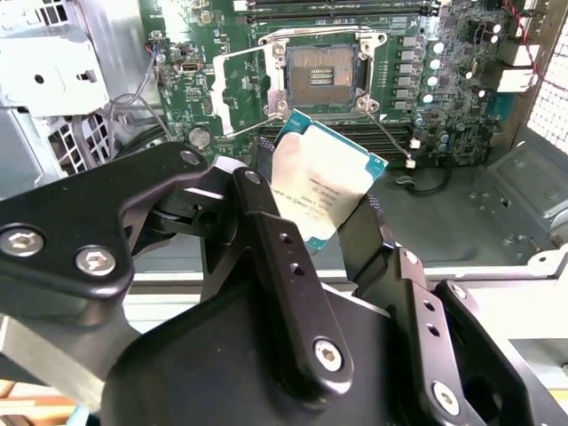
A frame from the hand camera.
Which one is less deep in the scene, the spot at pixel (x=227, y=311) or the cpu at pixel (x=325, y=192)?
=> Should be the spot at pixel (x=227, y=311).
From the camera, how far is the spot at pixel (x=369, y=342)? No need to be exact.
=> The depth is 8cm.
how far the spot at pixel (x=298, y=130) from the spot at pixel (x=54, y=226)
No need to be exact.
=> It's about 10cm.
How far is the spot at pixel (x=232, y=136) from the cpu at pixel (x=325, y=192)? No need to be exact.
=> Straight line: 20cm.
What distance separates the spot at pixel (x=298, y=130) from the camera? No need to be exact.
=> I'd estimate 14cm.
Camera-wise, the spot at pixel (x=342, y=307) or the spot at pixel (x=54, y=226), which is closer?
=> Should be the spot at pixel (x=54, y=226).
